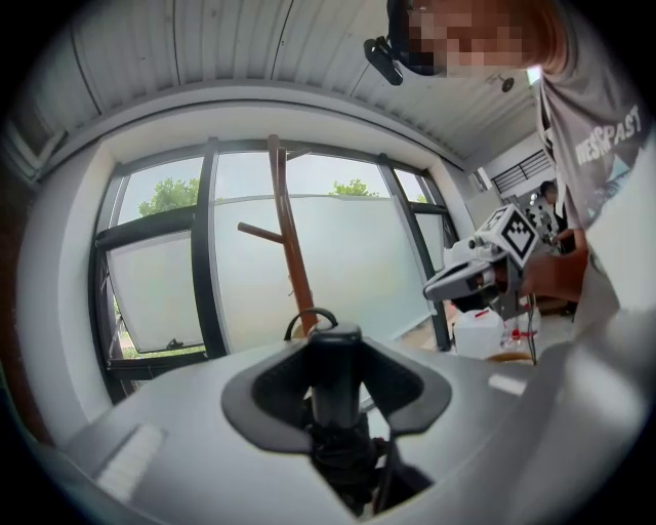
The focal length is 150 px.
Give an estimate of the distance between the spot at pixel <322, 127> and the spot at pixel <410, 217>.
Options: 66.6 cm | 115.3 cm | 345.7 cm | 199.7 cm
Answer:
115.3 cm
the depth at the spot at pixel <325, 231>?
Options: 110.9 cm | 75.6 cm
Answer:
110.9 cm
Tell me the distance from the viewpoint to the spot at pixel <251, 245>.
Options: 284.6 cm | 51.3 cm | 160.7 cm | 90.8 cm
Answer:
90.8 cm
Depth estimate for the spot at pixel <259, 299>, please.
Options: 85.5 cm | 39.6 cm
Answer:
85.5 cm
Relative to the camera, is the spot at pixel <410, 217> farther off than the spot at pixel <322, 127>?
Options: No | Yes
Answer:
Yes
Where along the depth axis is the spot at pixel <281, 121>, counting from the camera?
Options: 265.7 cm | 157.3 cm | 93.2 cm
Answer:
93.2 cm
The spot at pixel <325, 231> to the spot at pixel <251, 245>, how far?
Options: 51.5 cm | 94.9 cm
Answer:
51.5 cm
